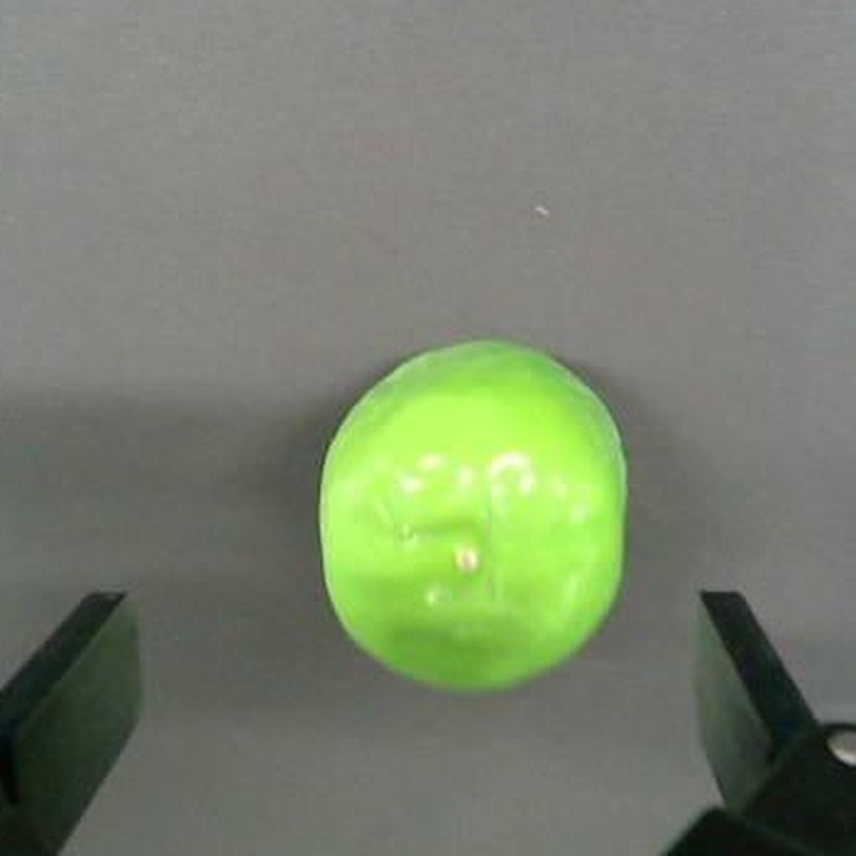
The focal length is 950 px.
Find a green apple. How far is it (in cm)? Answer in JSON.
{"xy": [478, 470], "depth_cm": 19.3}
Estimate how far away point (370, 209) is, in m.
0.25
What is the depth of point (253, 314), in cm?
25.8
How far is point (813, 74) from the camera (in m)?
0.25
